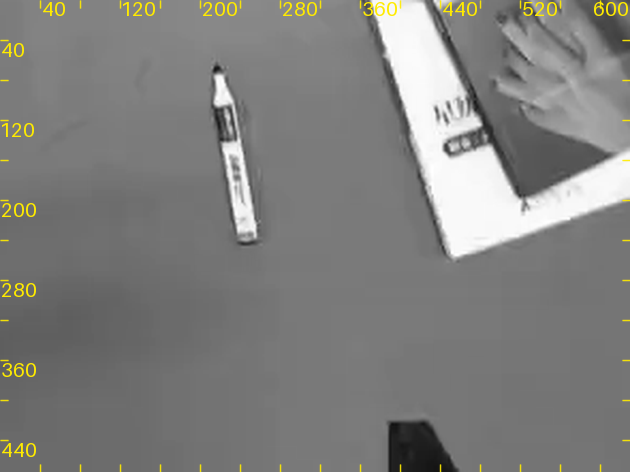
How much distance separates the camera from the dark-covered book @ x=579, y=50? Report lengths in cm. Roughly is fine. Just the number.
62
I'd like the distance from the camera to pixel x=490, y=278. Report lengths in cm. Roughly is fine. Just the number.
67
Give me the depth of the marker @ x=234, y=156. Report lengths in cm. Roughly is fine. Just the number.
62
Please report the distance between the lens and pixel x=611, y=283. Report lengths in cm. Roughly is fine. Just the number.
69
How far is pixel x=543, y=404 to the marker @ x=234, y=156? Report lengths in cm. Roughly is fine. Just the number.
32
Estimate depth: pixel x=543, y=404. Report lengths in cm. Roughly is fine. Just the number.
70
